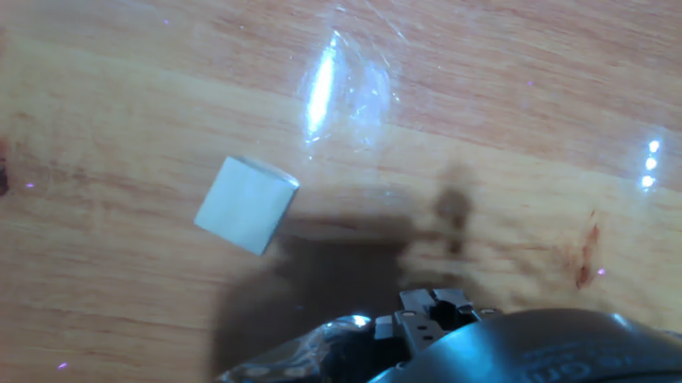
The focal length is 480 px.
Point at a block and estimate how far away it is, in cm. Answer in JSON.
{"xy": [252, 192], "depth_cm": 31.0}
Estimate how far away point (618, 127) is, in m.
0.371
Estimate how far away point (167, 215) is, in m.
0.357
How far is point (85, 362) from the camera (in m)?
0.364
